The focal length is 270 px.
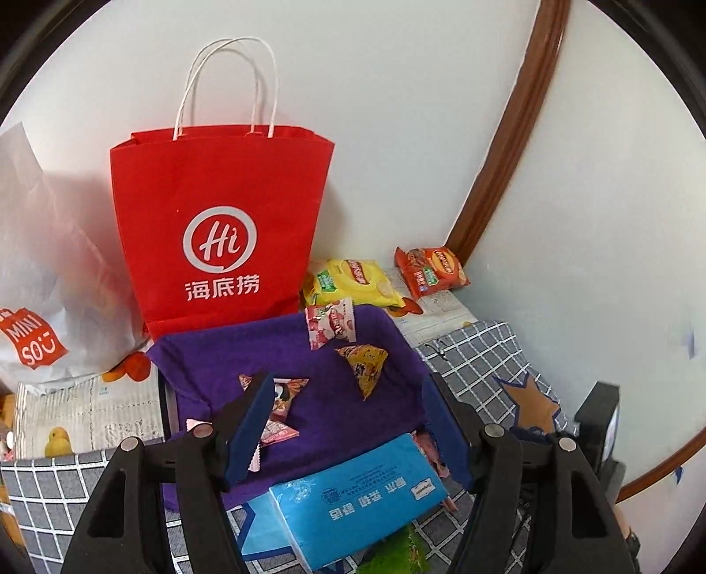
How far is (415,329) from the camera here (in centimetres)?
47.7

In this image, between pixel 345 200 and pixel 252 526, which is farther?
pixel 345 200

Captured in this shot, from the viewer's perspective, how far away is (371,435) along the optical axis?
30.2cm

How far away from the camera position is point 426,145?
1.404 ft

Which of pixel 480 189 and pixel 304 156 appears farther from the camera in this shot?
pixel 480 189

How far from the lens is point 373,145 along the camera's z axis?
384 millimetres

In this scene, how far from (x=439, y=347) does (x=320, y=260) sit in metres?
0.260

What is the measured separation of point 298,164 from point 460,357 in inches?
15.46

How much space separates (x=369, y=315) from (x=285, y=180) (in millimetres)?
248

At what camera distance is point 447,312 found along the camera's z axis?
54.9 cm

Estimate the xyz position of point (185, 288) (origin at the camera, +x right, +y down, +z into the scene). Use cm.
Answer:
(-19.4, -2.3, 28.2)

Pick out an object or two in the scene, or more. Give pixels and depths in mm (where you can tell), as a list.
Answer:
- white plastic bag (49, 282)
- blue tissue pack (358, 499): 194 mm
- purple cloth bin (318, 415): 305 mm
- red paper bag (216, 220): 249 mm

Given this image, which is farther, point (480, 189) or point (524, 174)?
point (480, 189)

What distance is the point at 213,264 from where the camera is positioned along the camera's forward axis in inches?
11.15

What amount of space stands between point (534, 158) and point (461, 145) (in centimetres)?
19.1

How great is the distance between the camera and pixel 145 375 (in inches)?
10.85

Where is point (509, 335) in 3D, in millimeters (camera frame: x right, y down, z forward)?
(374, 66, 549)

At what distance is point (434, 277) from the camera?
569 millimetres
